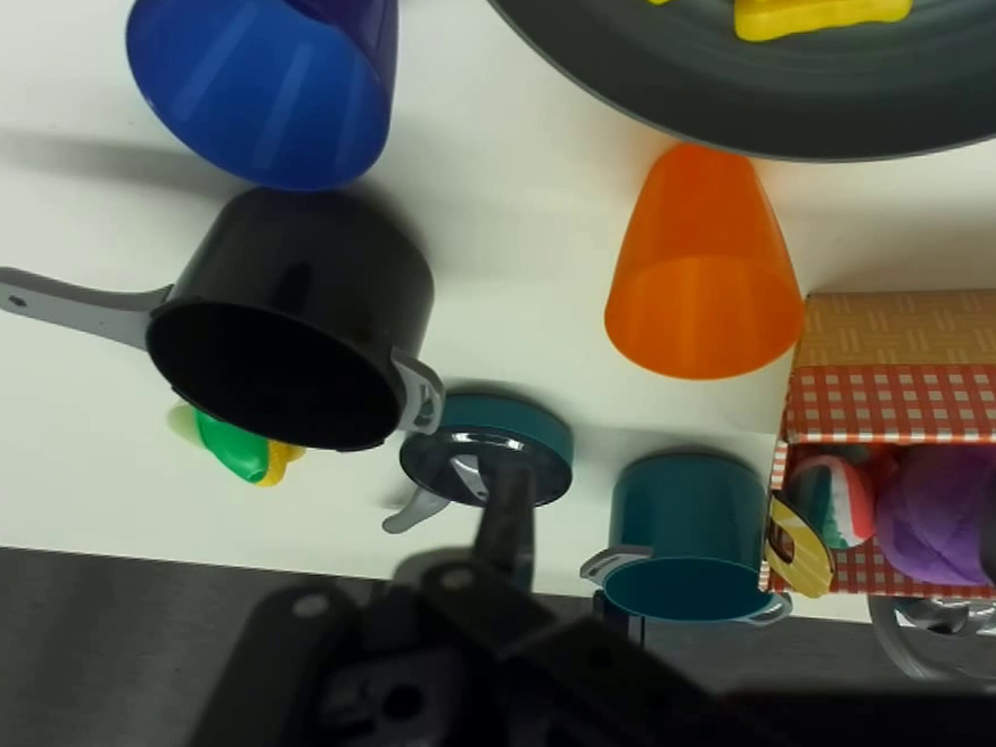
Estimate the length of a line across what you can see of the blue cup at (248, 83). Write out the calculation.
True size ≈ 7.8 cm
Edge pixels: (137, 83), (393, 83)
Apparent size = 393 - 137 = 256 px
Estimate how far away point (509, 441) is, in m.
0.513
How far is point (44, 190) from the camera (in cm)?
40.6
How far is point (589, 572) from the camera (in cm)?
54.7
